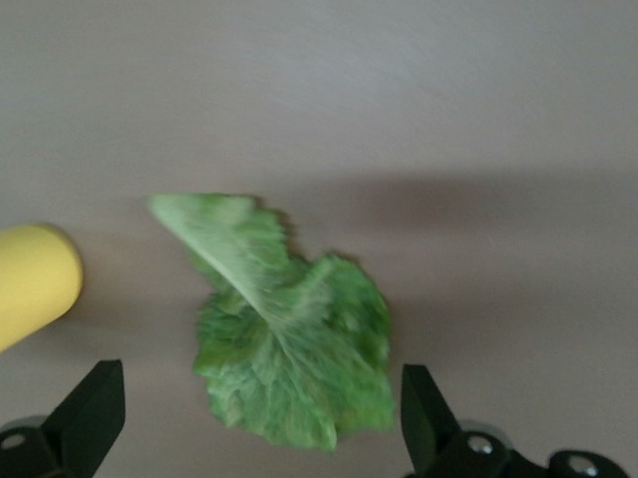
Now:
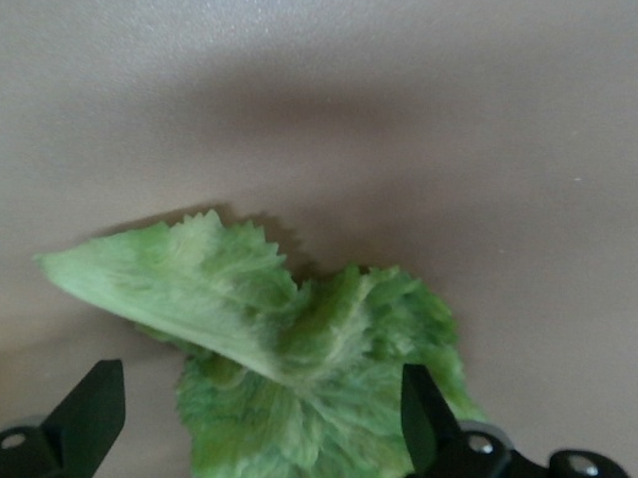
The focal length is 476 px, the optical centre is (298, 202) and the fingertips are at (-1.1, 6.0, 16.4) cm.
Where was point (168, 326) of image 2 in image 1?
[205, 255]
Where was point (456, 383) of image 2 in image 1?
[380, 359]
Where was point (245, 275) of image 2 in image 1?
[258, 240]
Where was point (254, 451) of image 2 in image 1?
[235, 362]
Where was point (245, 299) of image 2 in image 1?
[254, 255]
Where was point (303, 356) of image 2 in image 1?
[280, 301]
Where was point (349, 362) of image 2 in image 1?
[311, 321]
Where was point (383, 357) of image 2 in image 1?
[335, 326]
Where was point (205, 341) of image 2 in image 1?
[224, 271]
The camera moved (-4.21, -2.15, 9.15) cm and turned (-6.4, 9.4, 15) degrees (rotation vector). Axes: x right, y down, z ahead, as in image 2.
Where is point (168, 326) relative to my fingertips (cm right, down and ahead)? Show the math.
Same point in image 1: (205, 255)
Lens distortion: small
Without the rotation = (205, 255) rotated by (6.4, -9.4, -15) degrees = (133, 237)
Parallax in y = 237 − 326 = -89 px
Pixels from centre = 237 − 202 = 35 px
Depth = (focal length × move down − pixels from centre × move ahead) / parallax = (476 × (-2.15) − 35 × 9.15) / (-89) = (-1023.4 − 320.25) / (-89) = -1343.65 / (-89) = 15.1 cm
Right of the camera = (x − centre x) × depth / focal length = (168 − 298) × 15.1 / 476 = -4.1 cm
Down from the camera = (y − centre y) × depth / focal length = (326 − 202) × 15.1 / 476 = 3.9 cm
From the fingertips = (right, down, depth) − fingertips = (-4.1, 3.9, 15.1) − (-1.1, 6.0, 16.4) = (-3.0, -2.1, -1.3) cm
If I closed now, would that point be between the fingertips? no
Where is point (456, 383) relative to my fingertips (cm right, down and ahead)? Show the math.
Same point in image 1: (380, 359)
Lens distortion: small
Without the rotation = (380, 359) rotated by (6.4, -9.4, -15) degrees = (330, 285)
Parallax in x = 330 − 456 = -126 px
Pixels from centre = 330 − 298 = 32 px
Depth = (focal length × move right − pixels from centre × move ahead) / parallax = (476 × (-4.21) − 32 × 9.15) / (-126) = (-2003.96 − 292.8) / (-126) = -2296.76 / (-126) = 18.2 cm
Right of the camera = (x − centre x) × depth / focal length = (456 − 298) × 18.2 / 476 = 6.0 cm
Down from the camera = (y − centre y) × depth / focal length = (383 − 202) × 18.2 / 476 = 6.9 cm
From the fingertips = (right, down, depth) − fingertips = (6.0, 6.9, 18.2) − (-1.1, 6.0, 16.4) = (7.1, 0.9, 1.8) cm
If I closed now, would that point be between the fingertips? no
